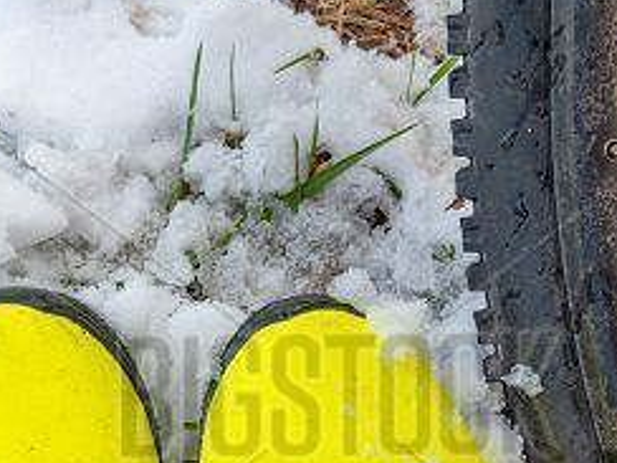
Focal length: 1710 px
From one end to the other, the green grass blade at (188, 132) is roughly 63 mm.
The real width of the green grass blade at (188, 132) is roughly 4 mm.
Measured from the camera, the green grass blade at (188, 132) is 650 mm away.
